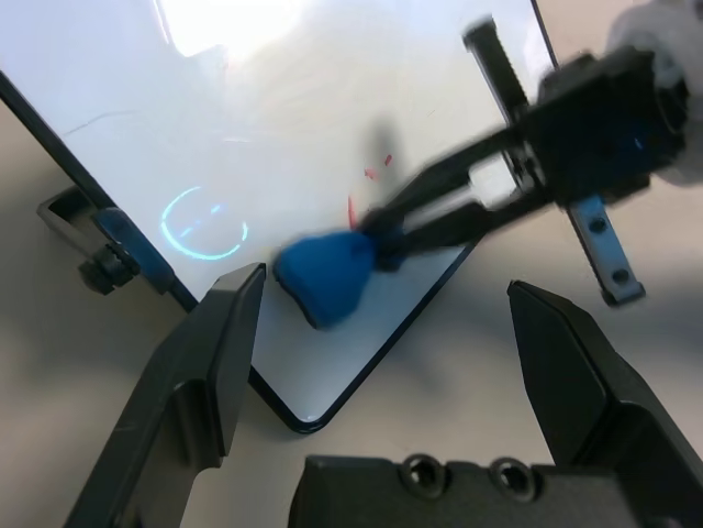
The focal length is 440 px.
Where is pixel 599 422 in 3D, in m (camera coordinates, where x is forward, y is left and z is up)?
(0.082, -0.047, -0.030)

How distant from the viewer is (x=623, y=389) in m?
0.08

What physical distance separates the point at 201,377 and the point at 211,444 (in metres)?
0.02

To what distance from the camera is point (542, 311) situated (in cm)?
10.6

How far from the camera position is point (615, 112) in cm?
15.0

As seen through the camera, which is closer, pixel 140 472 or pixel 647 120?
pixel 140 472

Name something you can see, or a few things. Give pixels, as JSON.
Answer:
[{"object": "eraser", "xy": [324, 274]}]

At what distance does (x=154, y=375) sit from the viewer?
7.7cm

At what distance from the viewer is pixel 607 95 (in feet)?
0.49

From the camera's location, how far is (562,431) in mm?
93

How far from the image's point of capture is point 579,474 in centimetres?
6.0

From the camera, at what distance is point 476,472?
0.192ft

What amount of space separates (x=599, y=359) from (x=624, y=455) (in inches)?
0.71

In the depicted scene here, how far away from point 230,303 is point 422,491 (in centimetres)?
5.8

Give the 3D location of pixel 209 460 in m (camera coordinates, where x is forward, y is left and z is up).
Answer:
(0.090, 0.030, -0.040)

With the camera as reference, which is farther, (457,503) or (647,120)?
(647,120)

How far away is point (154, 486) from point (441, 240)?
0.487ft

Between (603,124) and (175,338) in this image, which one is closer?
(175,338)
